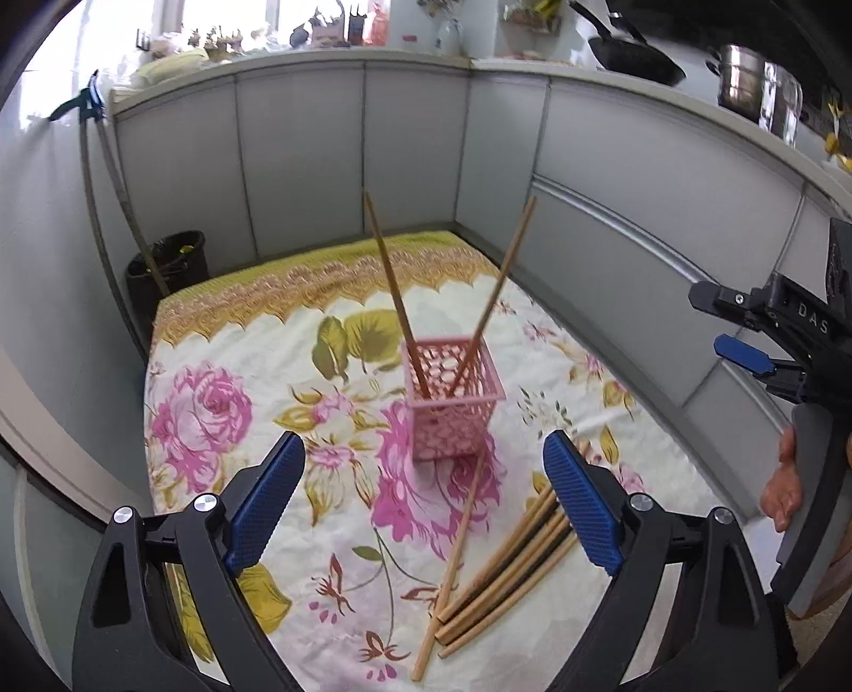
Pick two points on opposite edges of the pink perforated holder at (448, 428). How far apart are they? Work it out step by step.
Actual size ≈ 11.6 cm
Edges: (449, 337), (462, 455)
Size in the image = √((462 − 449)² + (455 − 337)²) = 119 px
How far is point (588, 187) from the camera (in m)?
0.72
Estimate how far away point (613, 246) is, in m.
0.72
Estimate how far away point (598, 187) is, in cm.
68.8
